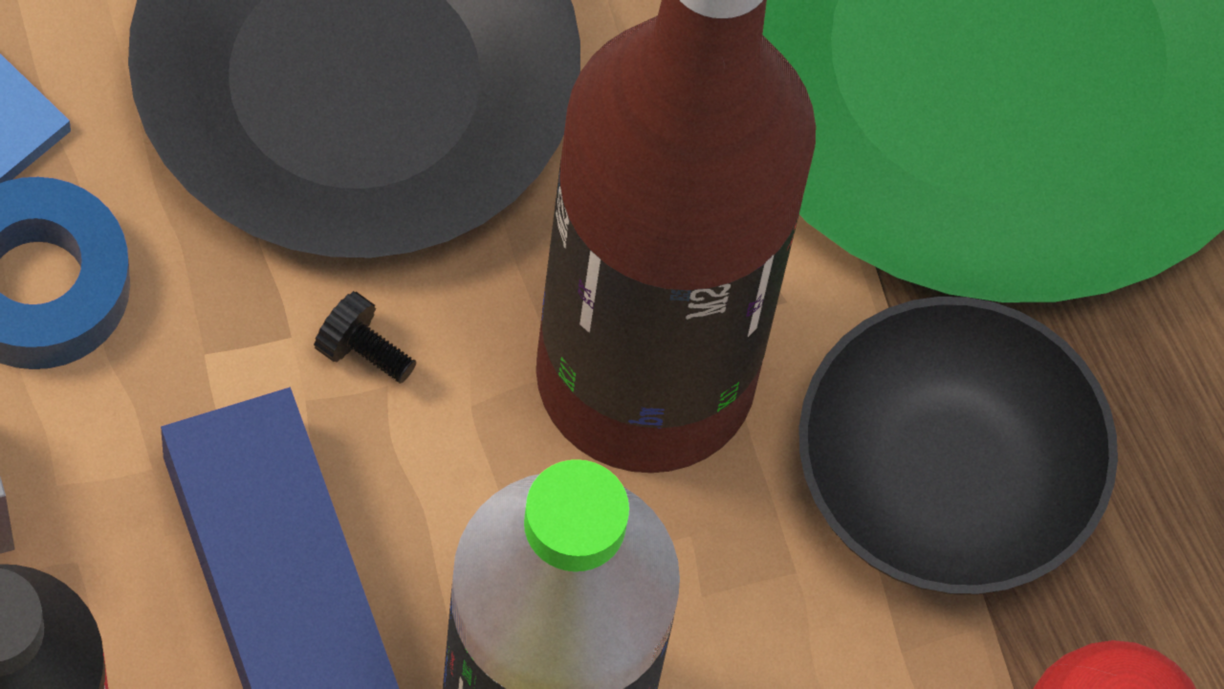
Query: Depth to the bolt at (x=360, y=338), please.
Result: ~145 centimetres
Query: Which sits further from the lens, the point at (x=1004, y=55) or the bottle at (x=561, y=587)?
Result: the point at (x=1004, y=55)
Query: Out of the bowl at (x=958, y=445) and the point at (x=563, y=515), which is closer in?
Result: the point at (x=563, y=515)
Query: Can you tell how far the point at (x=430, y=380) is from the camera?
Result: ~147 centimetres
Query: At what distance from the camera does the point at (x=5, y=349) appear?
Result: ~145 centimetres
